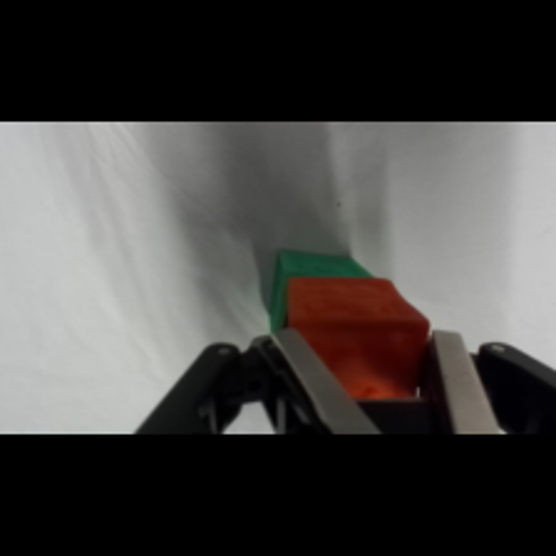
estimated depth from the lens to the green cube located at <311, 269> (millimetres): 188
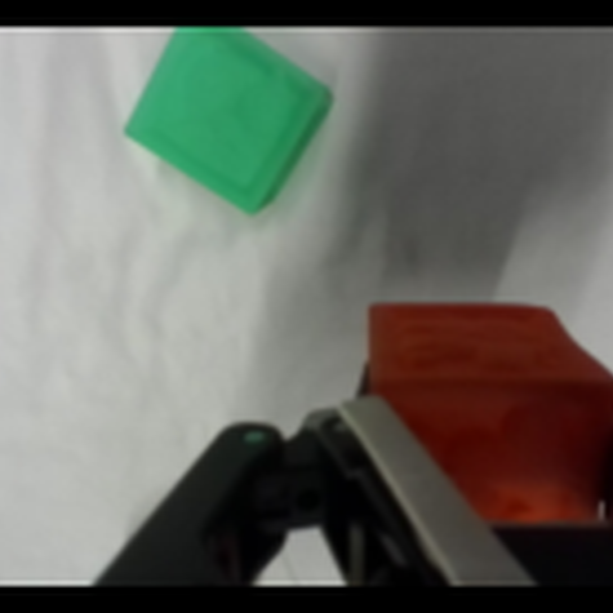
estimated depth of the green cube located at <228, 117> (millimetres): 203
